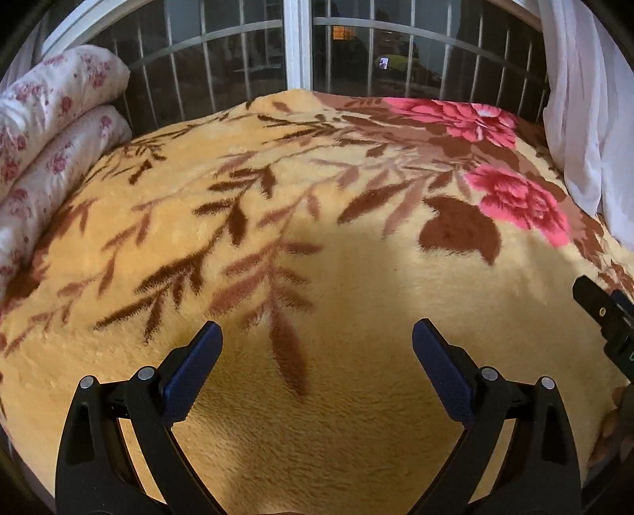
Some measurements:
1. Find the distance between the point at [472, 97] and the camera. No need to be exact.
51 centimetres
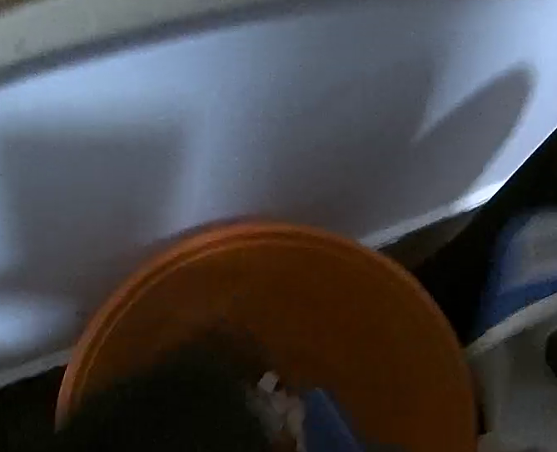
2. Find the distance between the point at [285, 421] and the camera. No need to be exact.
44 centimetres
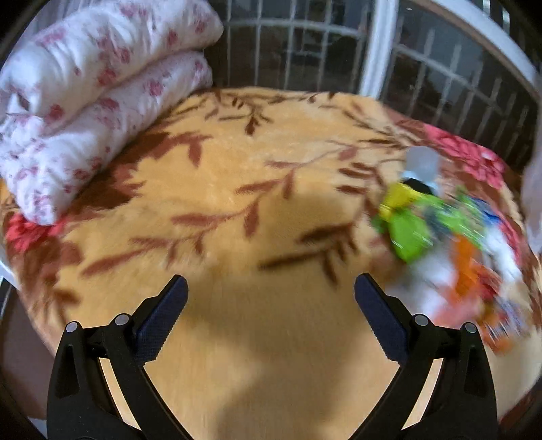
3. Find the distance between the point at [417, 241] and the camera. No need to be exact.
15 centimetres
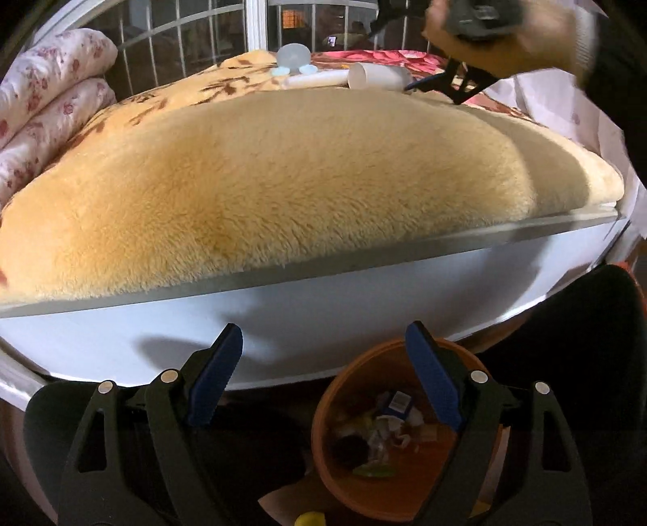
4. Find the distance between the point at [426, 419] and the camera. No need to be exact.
38 centimetres
